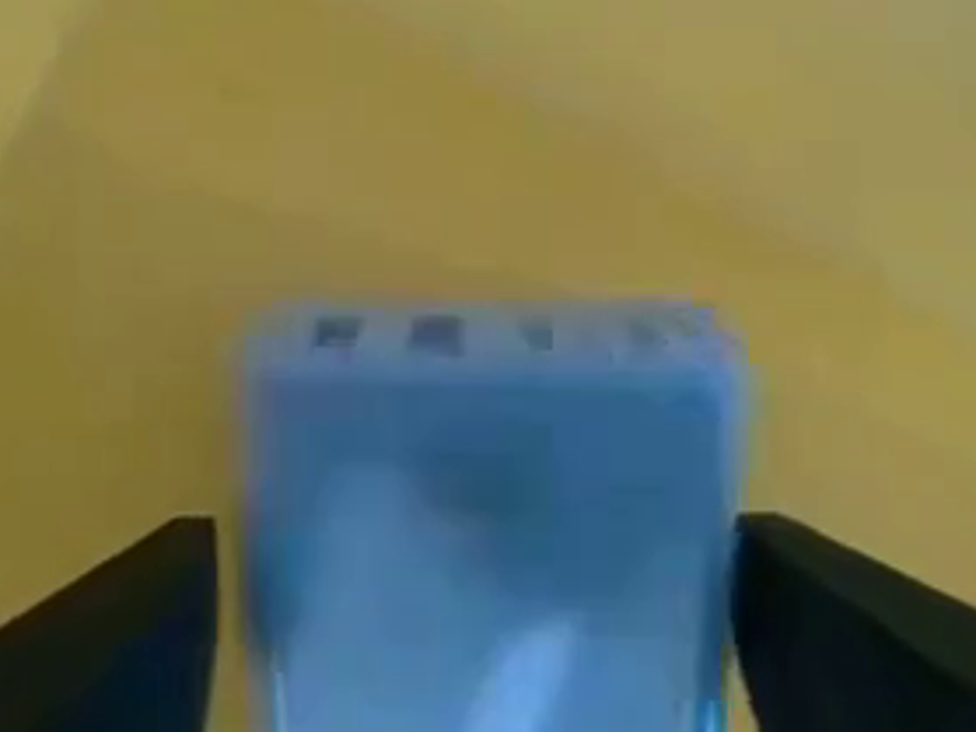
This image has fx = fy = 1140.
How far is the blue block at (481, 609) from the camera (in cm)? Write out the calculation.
True size ≈ 4.0 cm
Endpoints: (253, 609), (725, 609)
Apparent size = 725 - 253 = 472 px
Depth = focal length × true size / apparent size = 1140 × 4.0 / 472 = 9.7 cm
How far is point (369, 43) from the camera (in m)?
0.140
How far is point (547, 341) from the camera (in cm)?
9.5
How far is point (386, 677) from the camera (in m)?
0.095
